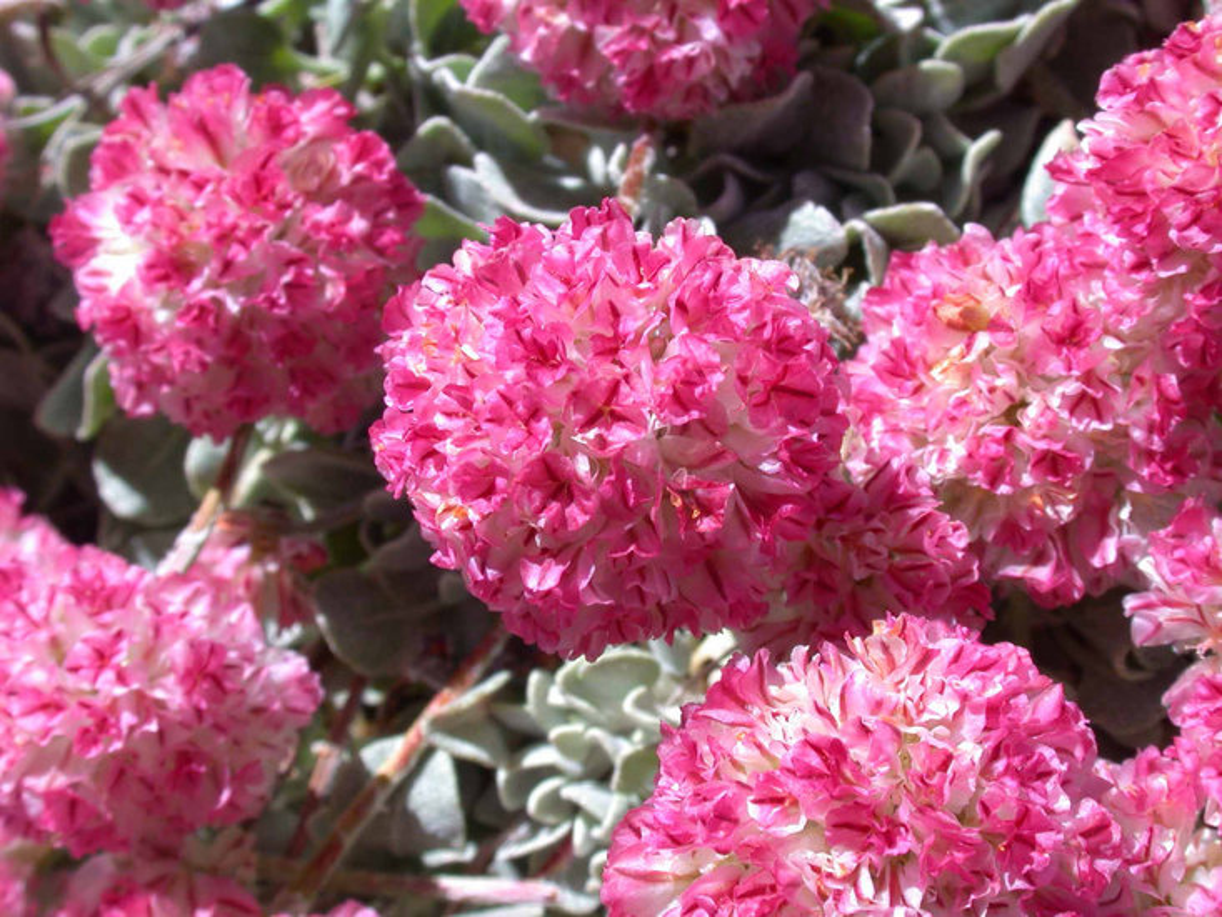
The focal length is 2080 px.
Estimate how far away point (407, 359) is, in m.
0.12
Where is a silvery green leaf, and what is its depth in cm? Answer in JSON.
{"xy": [534, 190], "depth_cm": 15.7}
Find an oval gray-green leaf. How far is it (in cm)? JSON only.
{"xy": [144, 471], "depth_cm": 17.4}
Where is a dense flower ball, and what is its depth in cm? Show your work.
Pixel: (609, 425)
Opposite edges: (385, 349), (819, 499)
Span in pixels = √((819 - 385)² + (499 - 349)²) = 459 px
Physical span ≈ 2.6 cm
Distance from the camera = focal length × physical span / span in pixels = 2080 × 2.6 / 459 = 11.8 cm
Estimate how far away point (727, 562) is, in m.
0.12
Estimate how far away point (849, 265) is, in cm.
15.1
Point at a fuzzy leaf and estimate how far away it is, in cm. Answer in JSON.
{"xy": [921, 87], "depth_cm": 15.2}
